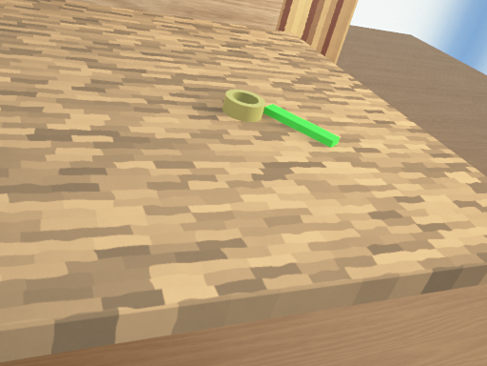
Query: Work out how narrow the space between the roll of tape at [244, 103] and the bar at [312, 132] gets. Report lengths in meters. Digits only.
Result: 0.006
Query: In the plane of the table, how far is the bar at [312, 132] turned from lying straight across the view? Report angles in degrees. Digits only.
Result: 35
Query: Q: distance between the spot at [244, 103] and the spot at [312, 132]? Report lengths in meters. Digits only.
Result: 0.085
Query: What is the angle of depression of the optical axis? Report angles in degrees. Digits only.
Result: 31
